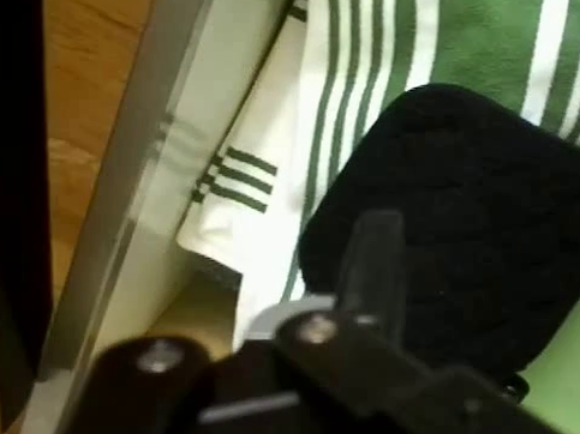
Q: Tell me the distance from the camera to the spot at x=555, y=10.
1: 0.59 m 2: 0.41 m 3: 0.84 m
A: 2
Q: how far between the black pot holder located at x=464, y=219 and the striped towel located at x=488, y=4
1: 0.12 m 2: 0.17 m
A: 1
Q: Please report the distance between the lens and the striped towel located at x=488, y=4.
1: 0.42 m 2: 1.65 m 3: 0.21 m 4: 0.84 m
A: 1
